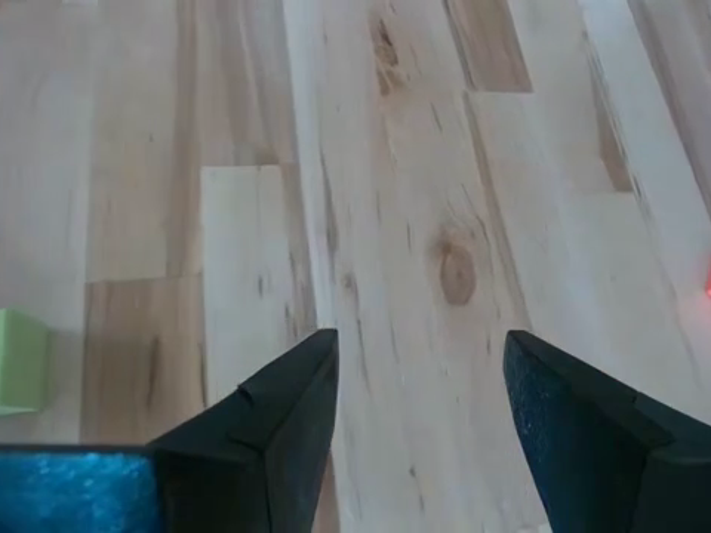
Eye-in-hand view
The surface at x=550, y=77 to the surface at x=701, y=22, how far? approx 13.5 centimetres
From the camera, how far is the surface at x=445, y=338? 20.4 centimetres from the camera.
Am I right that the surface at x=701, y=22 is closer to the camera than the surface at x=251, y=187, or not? no
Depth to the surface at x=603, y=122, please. Roughly 25.8 centimetres from the viewpoint.
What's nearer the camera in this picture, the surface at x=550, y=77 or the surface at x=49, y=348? The surface at x=49, y=348 is the nearer one.
